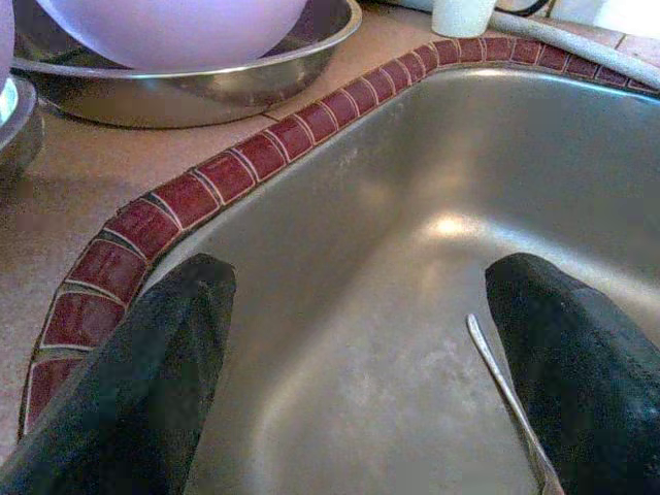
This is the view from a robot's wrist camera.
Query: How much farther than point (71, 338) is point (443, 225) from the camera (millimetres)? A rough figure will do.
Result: 235 mm behind.
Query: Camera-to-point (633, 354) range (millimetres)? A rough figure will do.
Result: Close to 62 mm.
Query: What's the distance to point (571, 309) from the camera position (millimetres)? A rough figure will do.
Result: The camera is 71 mm from point (571, 309).
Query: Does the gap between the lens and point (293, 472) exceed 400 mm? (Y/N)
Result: N
